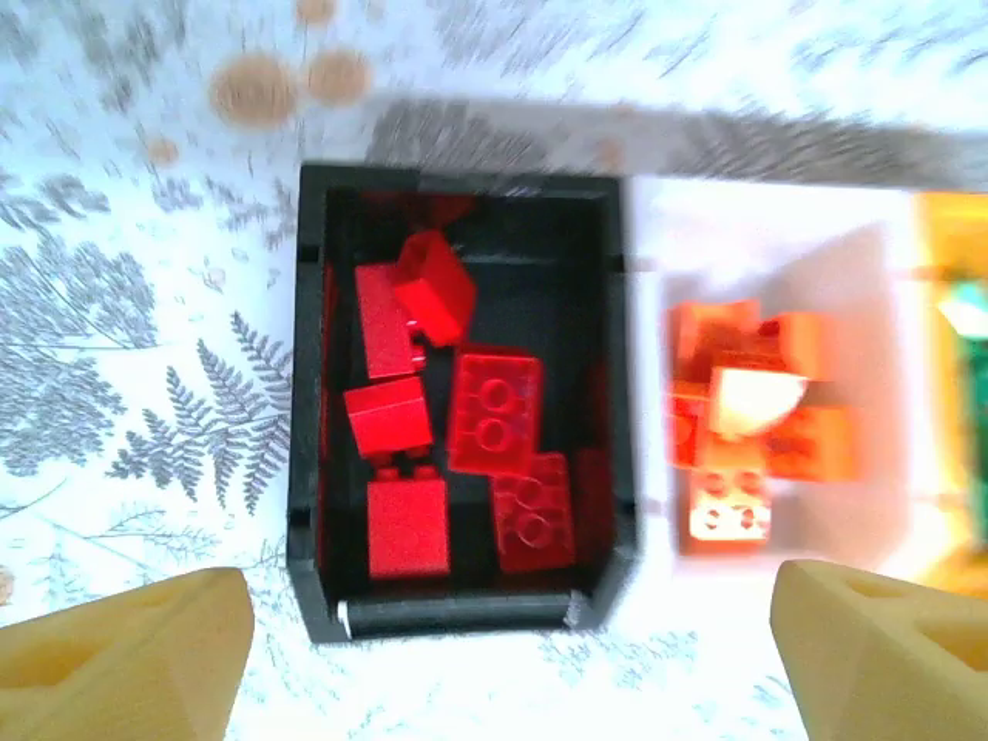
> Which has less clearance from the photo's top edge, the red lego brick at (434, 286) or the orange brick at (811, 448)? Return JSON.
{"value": "the red lego brick"}
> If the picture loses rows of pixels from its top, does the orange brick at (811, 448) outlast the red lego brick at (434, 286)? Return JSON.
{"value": "yes"}
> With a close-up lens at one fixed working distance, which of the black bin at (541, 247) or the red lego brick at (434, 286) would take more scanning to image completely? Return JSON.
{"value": "the black bin"}
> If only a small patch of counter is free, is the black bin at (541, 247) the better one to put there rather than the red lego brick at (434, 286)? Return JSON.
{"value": "no"}
